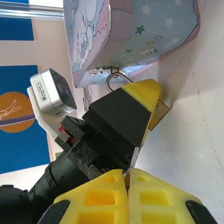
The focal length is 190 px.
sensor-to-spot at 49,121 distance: 0.182 m
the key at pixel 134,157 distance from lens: 0.160 m
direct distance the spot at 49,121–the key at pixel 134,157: 0.088 m
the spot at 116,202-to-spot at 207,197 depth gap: 0.086 m
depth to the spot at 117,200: 0.065 m
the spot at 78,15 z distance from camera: 0.188 m
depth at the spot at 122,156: 0.164 m
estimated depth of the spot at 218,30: 0.122 m
